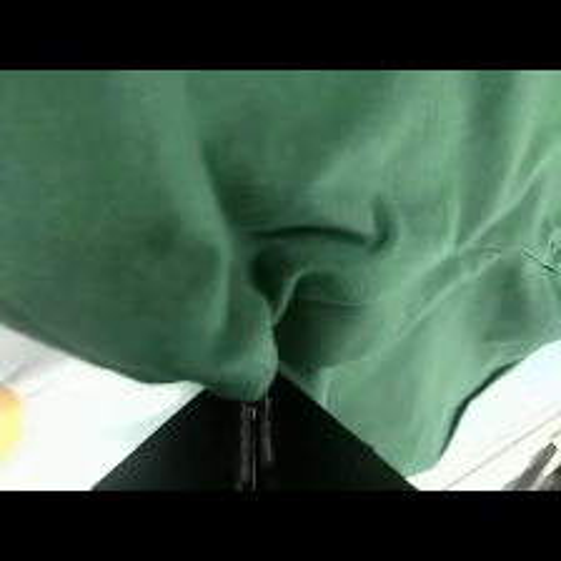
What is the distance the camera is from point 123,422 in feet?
0.523

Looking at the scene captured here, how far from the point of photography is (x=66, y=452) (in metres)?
0.154

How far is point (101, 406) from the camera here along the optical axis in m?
0.151

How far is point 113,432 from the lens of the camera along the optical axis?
0.524 feet

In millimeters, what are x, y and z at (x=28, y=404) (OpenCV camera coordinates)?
(-53, 26, 137)

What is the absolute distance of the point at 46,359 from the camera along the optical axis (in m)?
0.132

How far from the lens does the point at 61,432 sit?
0.148m

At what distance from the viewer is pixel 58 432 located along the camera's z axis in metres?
0.148

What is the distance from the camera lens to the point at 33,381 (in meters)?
0.133

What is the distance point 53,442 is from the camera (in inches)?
5.86
